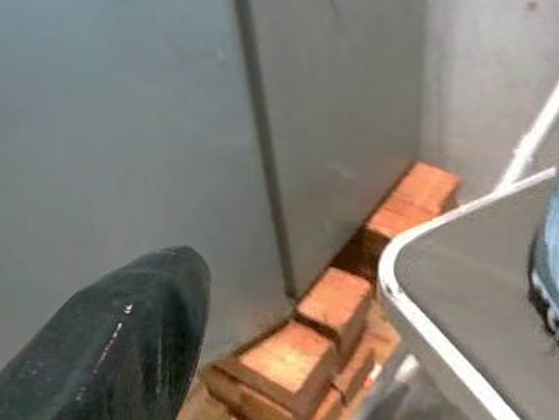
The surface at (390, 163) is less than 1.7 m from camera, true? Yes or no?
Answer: yes
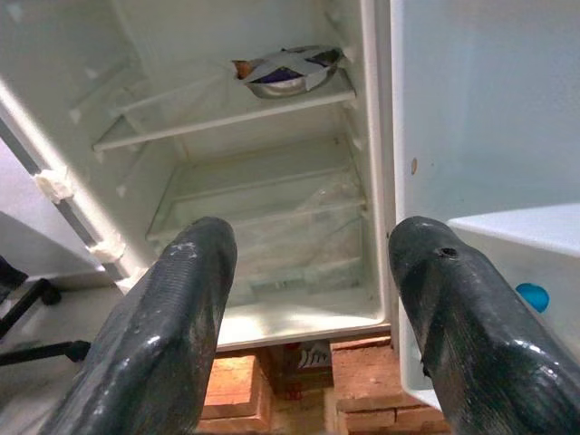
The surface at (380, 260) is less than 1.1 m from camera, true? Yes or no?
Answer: yes
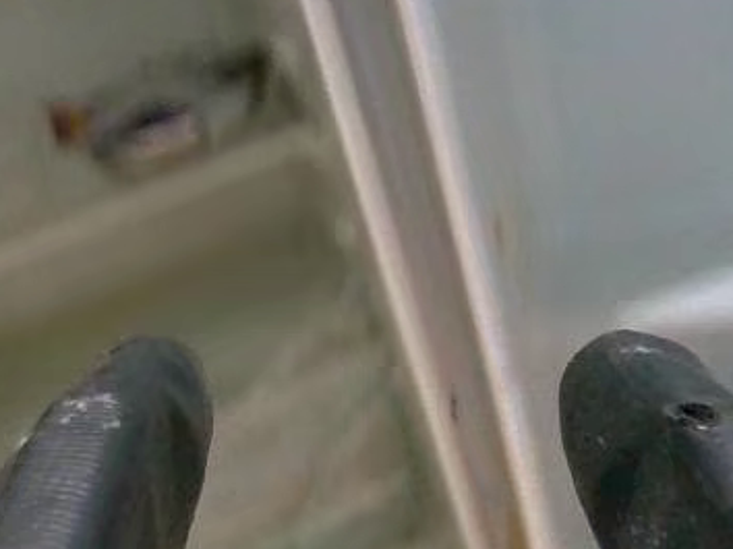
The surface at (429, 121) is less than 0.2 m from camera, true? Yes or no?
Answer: no
